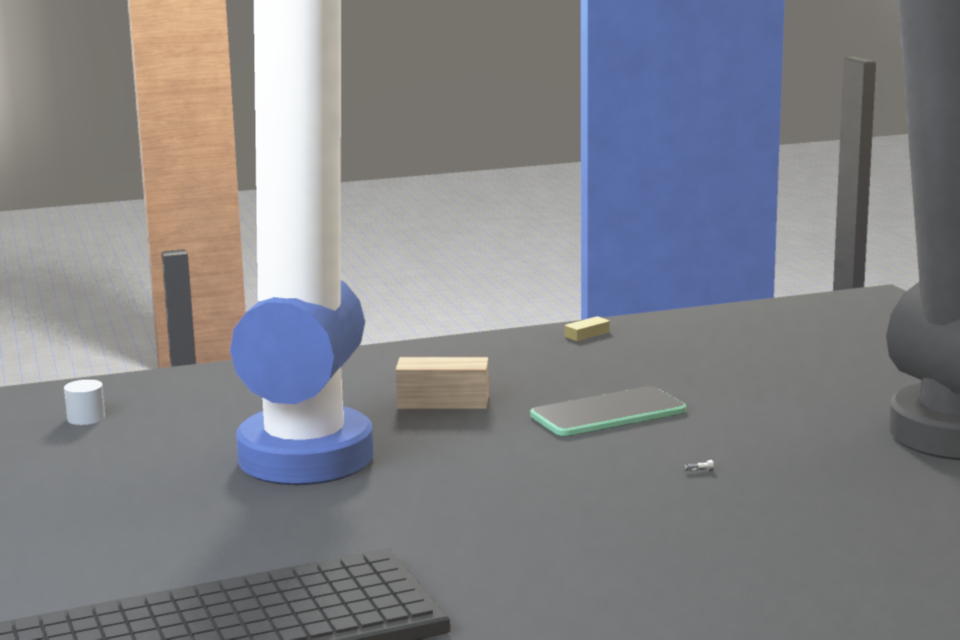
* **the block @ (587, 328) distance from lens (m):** 1.8
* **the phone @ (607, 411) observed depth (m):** 1.6
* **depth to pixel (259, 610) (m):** 1.2
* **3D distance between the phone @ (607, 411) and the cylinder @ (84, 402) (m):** 0.5
